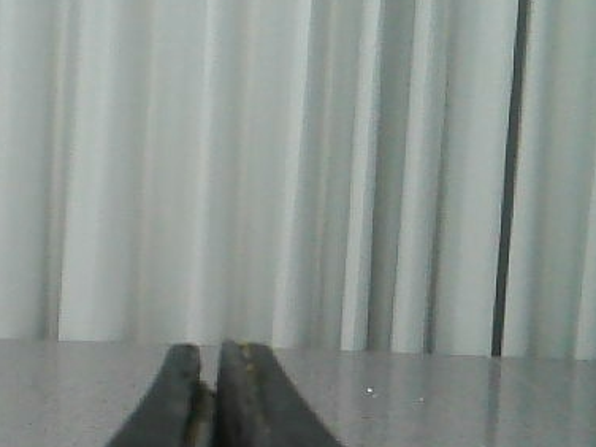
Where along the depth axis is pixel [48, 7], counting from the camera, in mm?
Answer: 1042 millimeters
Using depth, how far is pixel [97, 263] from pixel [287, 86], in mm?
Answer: 358 millimeters
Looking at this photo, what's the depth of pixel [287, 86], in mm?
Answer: 1062 millimeters
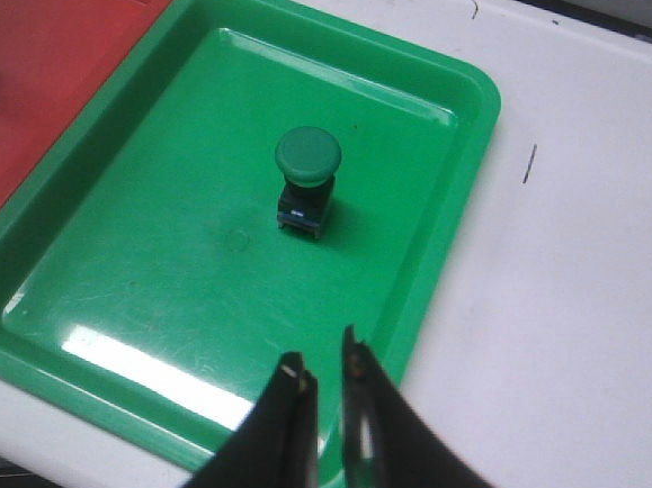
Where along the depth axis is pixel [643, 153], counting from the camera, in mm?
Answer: 425 millimeters
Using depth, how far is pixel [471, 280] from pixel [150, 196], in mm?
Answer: 222 millimeters
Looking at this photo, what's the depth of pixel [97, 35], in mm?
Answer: 437 millimeters
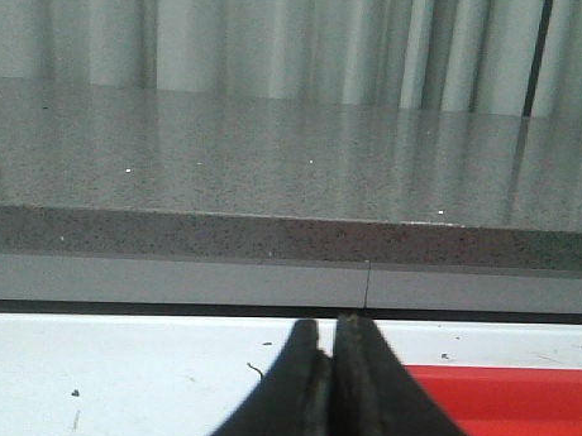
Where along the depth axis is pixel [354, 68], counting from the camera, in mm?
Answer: 982 millimeters
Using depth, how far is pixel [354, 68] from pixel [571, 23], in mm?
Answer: 366 millimeters
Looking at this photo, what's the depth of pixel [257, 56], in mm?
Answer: 998 millimeters
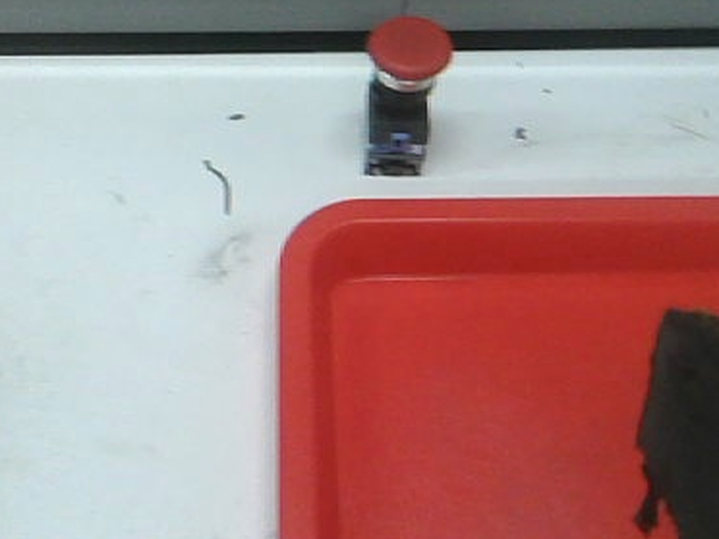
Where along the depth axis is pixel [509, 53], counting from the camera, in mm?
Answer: 518 millimeters
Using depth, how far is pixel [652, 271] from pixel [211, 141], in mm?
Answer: 217 millimeters
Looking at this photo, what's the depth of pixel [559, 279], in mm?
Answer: 435 millimeters
